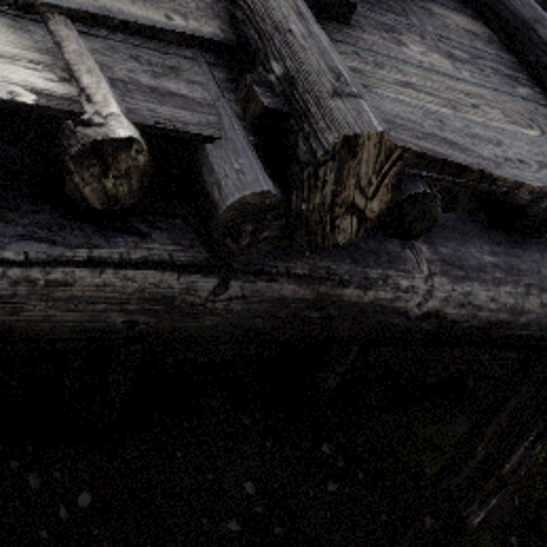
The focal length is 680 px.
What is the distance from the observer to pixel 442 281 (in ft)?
9.34

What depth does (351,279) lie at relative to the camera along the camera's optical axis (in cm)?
258

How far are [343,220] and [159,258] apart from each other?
2.21ft

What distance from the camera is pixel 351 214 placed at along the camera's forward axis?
242 centimetres

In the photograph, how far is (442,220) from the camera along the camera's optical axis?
3038 millimetres

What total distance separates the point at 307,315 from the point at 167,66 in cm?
96

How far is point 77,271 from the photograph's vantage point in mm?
1987

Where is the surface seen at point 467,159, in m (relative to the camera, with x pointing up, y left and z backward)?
(0.42, -0.76, -2.84)

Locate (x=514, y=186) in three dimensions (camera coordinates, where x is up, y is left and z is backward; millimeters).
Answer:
(327, -991, -2972)

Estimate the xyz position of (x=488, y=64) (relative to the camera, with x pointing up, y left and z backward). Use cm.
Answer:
(108, -115, -400)

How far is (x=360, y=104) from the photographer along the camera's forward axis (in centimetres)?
231

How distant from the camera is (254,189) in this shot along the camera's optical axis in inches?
81.6

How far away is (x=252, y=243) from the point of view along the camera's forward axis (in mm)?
2187

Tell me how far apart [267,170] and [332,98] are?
328 millimetres

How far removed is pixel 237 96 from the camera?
242cm
